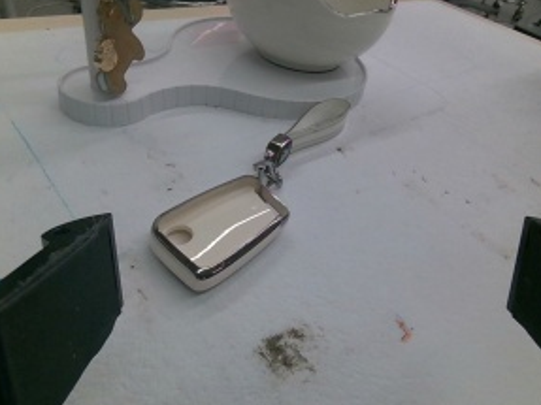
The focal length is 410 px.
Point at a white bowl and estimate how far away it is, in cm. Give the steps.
Position in the image: (310, 25)
Edge pixels: (238, 27), (385, 27)
Size in pixels = 385 − 238 = 147 px
Physical size ≈ 11.2 cm
Depth = focal length × physical size ÷ size in pixels = 410 × 11.2 ÷ 147 = 31.2 cm
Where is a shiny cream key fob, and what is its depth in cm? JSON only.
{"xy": [210, 232], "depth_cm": 19.1}
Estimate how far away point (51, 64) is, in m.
0.304
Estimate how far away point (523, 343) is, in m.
0.188
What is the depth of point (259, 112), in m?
0.296
